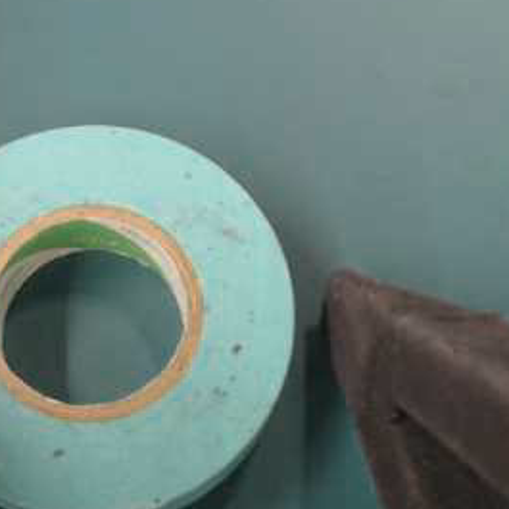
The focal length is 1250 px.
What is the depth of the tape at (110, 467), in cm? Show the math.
Real size ≈ 5.4 cm
Edge pixels: (0, 503), (179, 144)
Size in the image = √((179 - 0)² + (503 - 144)²) = 401 px
Depth = focal length · real size / size in the image = 1250 · 5.4 / 401 = 16.8 cm
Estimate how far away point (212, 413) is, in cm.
15.7
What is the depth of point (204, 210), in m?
0.17
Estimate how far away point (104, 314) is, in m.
0.17
